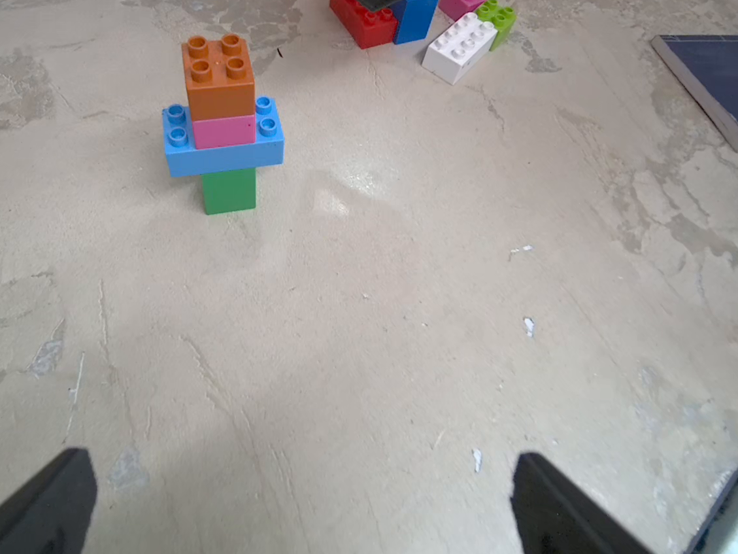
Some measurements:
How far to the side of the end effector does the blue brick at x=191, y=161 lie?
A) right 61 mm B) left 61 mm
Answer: B
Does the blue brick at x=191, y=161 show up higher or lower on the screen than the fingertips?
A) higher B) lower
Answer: A
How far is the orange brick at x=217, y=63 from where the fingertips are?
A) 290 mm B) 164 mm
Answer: B
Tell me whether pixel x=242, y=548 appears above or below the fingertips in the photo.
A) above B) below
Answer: B
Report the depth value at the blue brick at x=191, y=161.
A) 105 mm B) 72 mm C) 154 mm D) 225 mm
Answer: D
